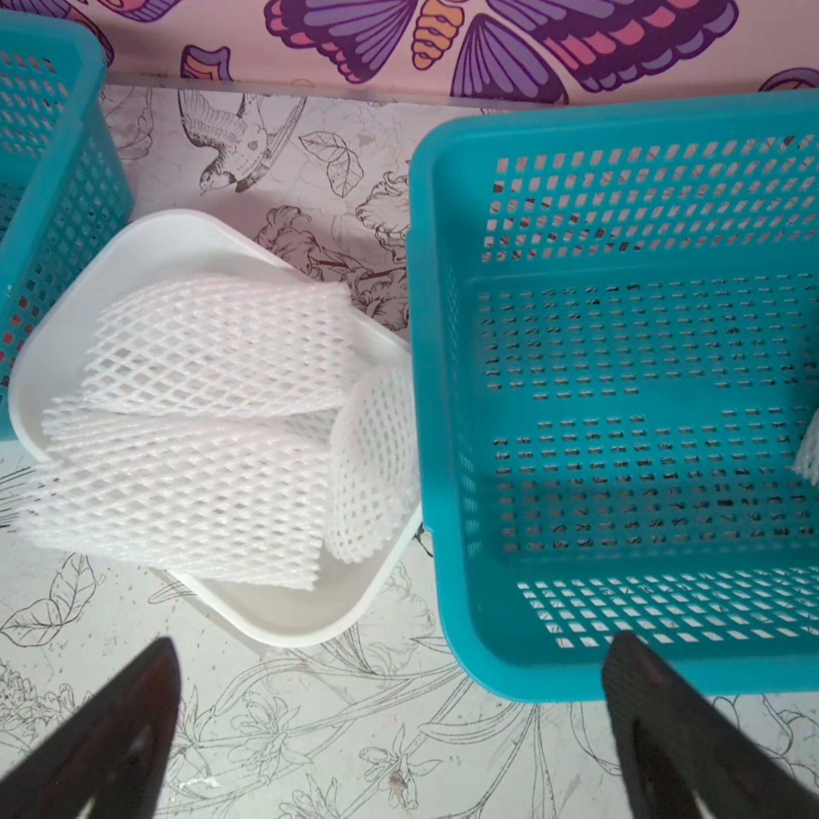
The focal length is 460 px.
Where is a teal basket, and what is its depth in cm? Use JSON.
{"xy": [658, 263], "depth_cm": 32.8}
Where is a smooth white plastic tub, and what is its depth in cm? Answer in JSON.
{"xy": [177, 243], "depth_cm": 29.8}
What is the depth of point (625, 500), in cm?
29.5
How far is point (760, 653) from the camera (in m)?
0.18
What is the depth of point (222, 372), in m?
0.23
